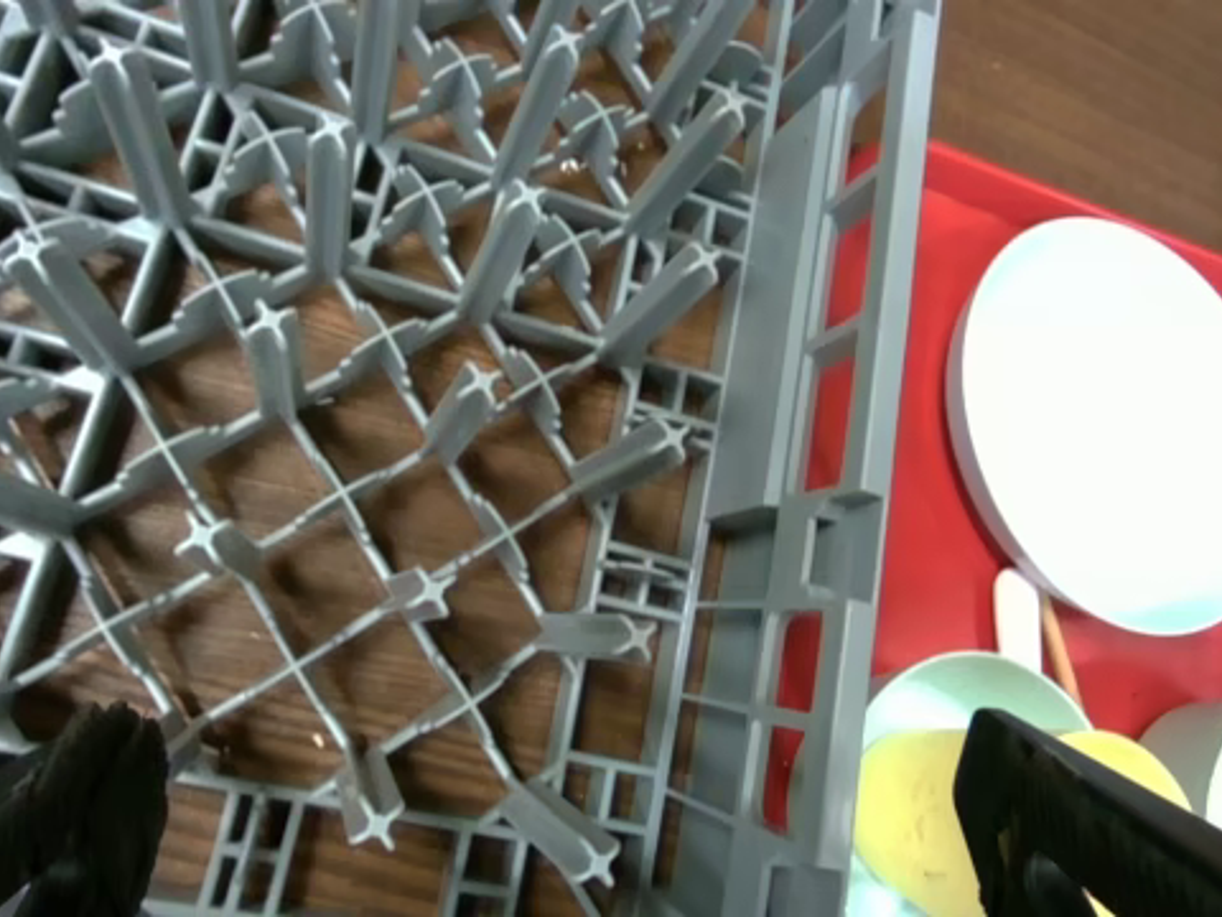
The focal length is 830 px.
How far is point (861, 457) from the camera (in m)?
0.224
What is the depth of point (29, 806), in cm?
7.2
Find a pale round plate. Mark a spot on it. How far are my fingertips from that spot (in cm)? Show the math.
Where the fingertips would meet: pixel (553, 753), depth ≈ 9.5 cm
Pale round plate: pixel (1116, 431), depth ≈ 37.4 cm
Forward = object depth - fingertip depth = 37.4 - 9.5 = 27.9 cm
Right of the fingertips ≈ 25.4 cm
Down from the fingertips ≈ -4.7 cm
Straight-line distance = sqrt(forward^2 + right^2 + down^2) = sqrt(27.9^2 + 25.4^2 + (-4.7)^2) = 38.0 cm
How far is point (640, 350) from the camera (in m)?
0.285
